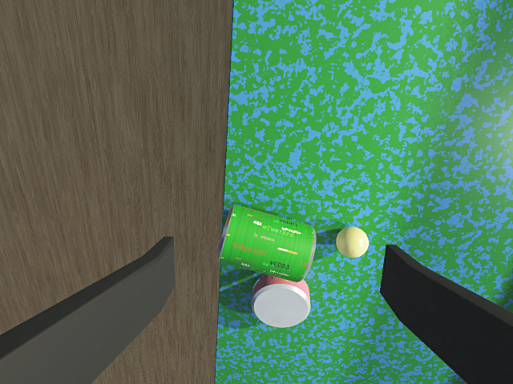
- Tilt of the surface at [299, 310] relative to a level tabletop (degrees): 0°
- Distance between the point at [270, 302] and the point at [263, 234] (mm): 135 mm
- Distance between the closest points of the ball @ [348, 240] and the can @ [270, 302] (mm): 78 mm
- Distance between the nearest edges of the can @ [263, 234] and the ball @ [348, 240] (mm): 34 mm
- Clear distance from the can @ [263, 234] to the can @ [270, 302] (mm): 25 mm
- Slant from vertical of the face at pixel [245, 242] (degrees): 64°
